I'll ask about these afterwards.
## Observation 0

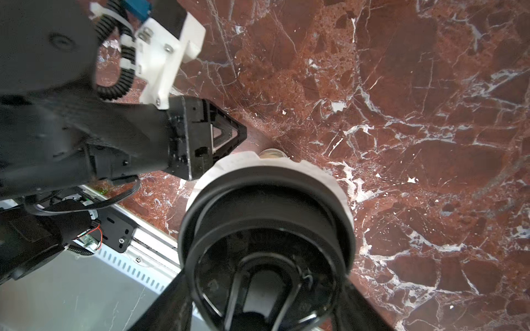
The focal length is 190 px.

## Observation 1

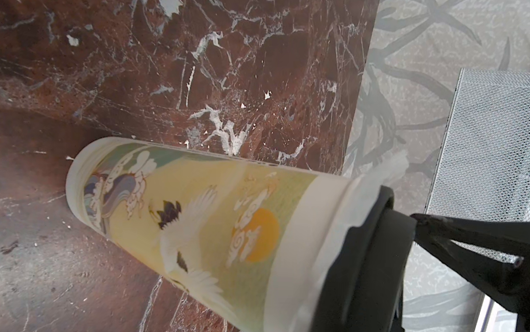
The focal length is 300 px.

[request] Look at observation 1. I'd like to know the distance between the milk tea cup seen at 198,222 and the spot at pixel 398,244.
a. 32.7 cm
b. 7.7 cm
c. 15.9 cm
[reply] b
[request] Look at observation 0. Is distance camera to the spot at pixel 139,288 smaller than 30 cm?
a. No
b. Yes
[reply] a
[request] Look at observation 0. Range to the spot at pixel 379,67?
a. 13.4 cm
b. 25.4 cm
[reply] b
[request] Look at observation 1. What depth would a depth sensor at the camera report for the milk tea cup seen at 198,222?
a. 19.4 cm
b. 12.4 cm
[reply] b
